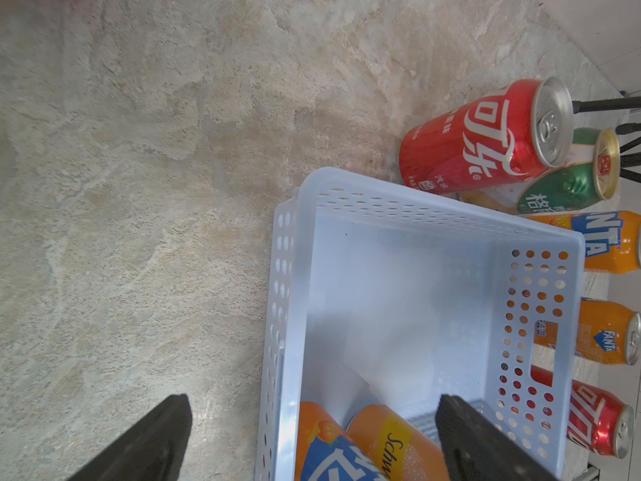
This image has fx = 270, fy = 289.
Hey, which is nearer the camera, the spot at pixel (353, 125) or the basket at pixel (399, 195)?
basket at pixel (399, 195)
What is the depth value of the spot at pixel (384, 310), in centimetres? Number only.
25.9
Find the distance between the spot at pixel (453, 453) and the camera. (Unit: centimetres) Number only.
8.1
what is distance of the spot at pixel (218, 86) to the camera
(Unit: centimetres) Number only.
18.7
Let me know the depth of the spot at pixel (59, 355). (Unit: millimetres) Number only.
148
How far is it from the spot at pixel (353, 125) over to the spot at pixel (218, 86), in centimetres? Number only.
11.3
